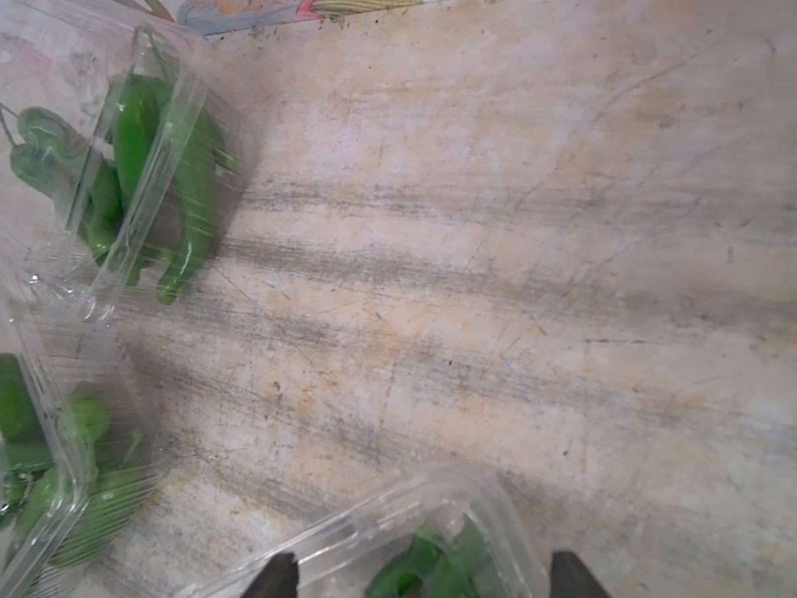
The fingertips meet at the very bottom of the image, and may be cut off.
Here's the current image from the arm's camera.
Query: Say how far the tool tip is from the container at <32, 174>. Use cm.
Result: Around 29.6 cm
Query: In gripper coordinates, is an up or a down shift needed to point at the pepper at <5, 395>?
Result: Down
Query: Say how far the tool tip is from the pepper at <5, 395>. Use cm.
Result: Around 23.6 cm
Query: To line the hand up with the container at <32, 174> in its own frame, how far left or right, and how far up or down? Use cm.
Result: 21.8 cm to the left; 4.8 cm up
